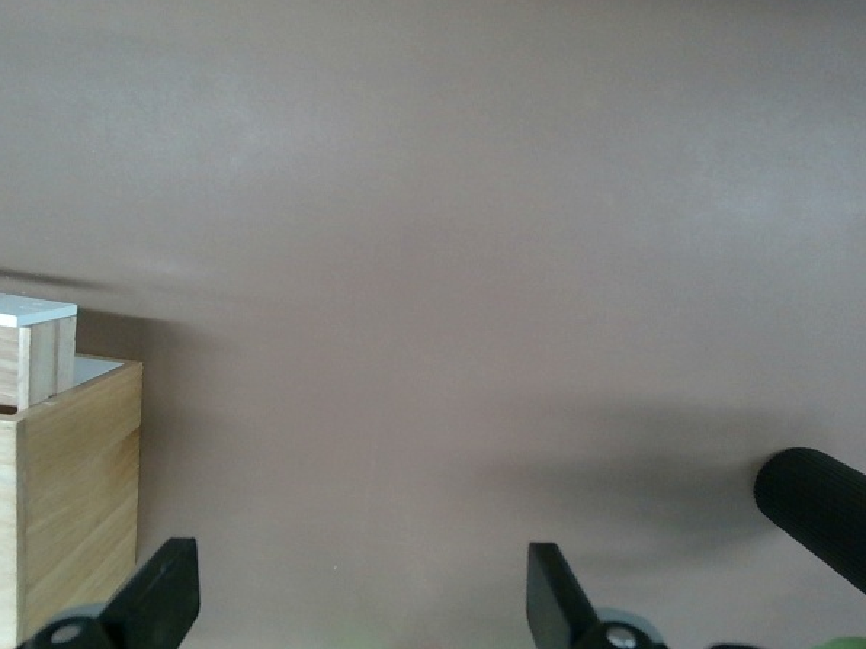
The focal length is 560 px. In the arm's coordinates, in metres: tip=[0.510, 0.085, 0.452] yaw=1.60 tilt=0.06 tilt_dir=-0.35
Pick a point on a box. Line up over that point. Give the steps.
Box: at (38, 481)
Where the gripper would land: (400, 332)
Offset right in the picture ≈ -0.288 m
Offset up in the picture ≈ -0.092 m
Picture right, in the arm's axes = (cos(yaw), sin(yaw)) = (cos(1.60), sin(1.60)) = (-0.029, 1.000)
Picture up, in the arm's axes = (-sin(yaw), cos(yaw)) = (-1.000, -0.029)
Move = offset right * picture right + offset up * picture up = -0.288 * (-0.029, 1.000) + (-0.092) * (-1.000, -0.029) = (0.100, -0.285) m
Goal = tip + move = (0.510, 0.085) + (0.100, -0.285) = (0.610, -0.200) m
Length of the move = sqrt(0.100^2 + (-0.285)^2) = 0.302 m
Lined up to begin with (within 0.02 m)? 0.302 >= 0.02, so no
